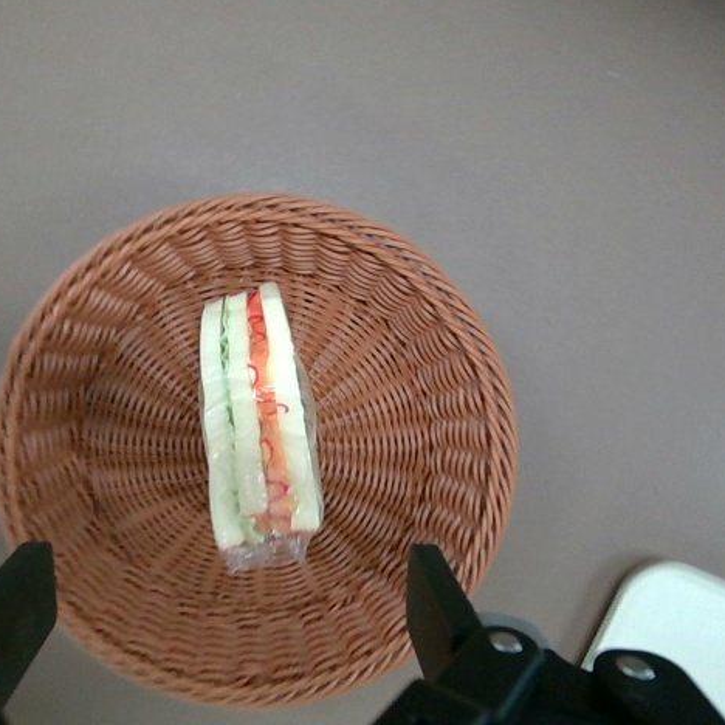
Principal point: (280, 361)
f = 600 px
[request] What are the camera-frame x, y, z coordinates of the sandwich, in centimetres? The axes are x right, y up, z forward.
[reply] (-1.0, -3.3, 28.3)
